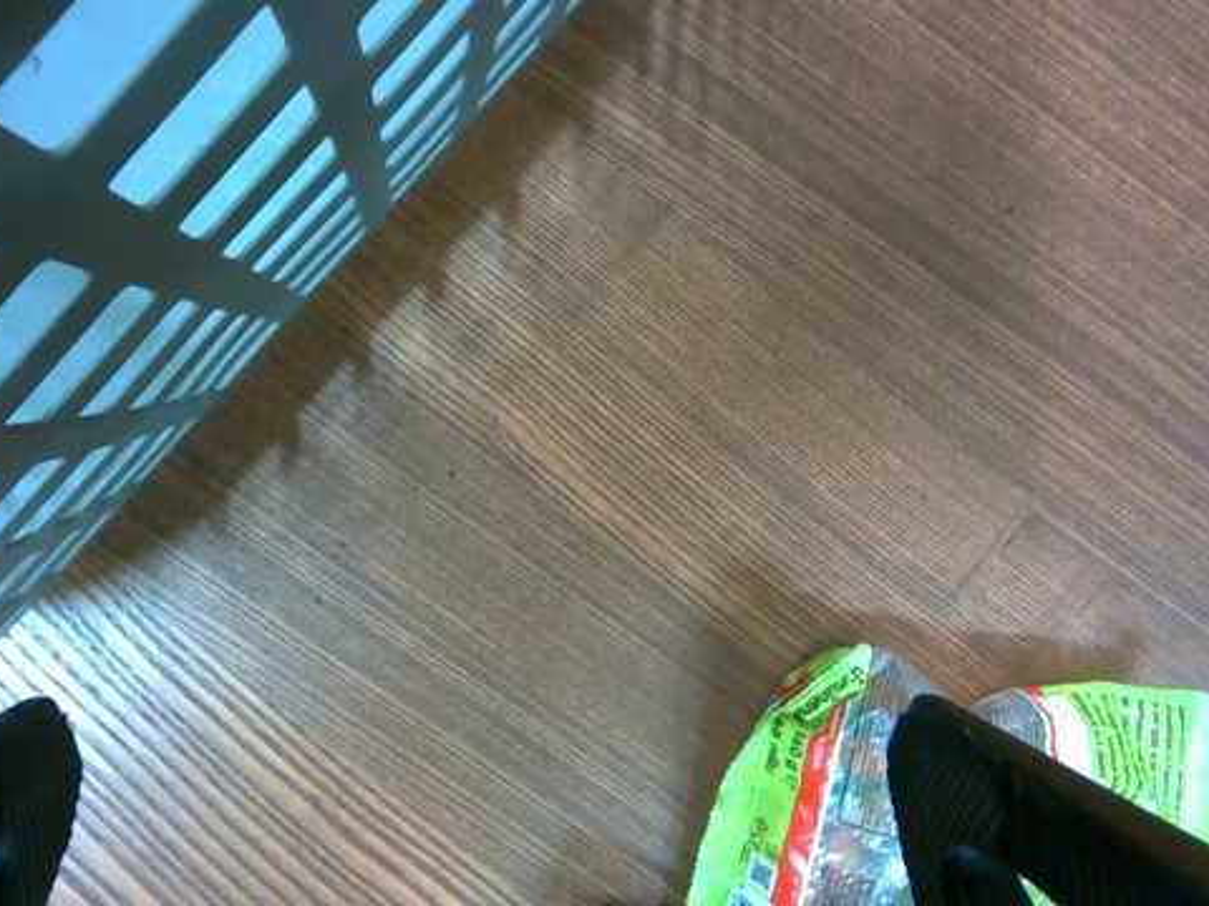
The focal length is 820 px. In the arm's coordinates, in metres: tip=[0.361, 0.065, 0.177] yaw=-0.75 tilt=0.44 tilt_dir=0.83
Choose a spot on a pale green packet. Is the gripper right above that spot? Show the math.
Pale green packet: at (1172, 746)
Where the gripper would land: (487, 543)
Gap right in the picture ≈ 0.226 m
Gap up in the picture ≈ -0.063 m
Picture right, in the arm's axes = (cos(yaw), sin(yaw)) = (cos(-0.75), sin(-0.75)) = (0.732, -0.682)
Picture up, in the arm's axes = (-sin(yaw), cos(yaw)) = (0.682, 0.732)
Move = gap right · picture right + gap up · picture up = 0.226 · (0.732, -0.682) + (-0.063) · (0.682, 0.732) = (0.122, -0.200) m
Target = tip + move = (0.361, 0.065) + (0.122, -0.200) = (0.483, -0.135) m
Length of the move = √(0.122² + (-0.200)²) = 0.234 m
Lined up (within 0.02 m)? 0.234 ≥ 0.02, so no
